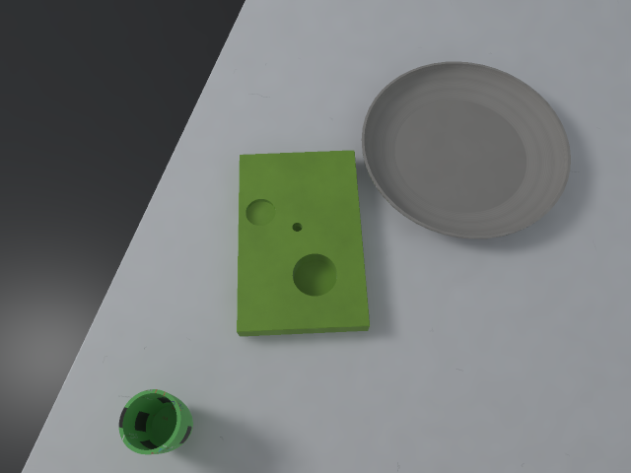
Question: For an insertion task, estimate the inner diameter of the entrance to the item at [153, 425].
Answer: 4cm

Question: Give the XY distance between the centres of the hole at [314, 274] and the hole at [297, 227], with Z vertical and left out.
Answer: 6cm

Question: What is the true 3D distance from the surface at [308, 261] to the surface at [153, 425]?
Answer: 22cm

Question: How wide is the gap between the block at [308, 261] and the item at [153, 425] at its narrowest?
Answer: 8cm

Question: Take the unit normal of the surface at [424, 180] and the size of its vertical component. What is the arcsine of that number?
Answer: 90 degrees

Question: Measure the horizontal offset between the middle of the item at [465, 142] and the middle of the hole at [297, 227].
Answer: 21cm

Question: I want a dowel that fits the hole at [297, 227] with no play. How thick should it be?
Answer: 1cm

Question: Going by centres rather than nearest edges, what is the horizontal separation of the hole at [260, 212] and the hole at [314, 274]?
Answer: 9cm

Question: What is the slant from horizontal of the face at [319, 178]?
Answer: 0 degrees

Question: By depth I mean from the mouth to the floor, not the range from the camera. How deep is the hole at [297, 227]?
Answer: 1cm

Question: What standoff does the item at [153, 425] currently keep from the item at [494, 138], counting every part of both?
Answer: 29cm

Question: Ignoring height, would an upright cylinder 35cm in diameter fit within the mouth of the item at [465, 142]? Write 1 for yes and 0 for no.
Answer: 0

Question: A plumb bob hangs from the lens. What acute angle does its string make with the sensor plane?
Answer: 67 degrees

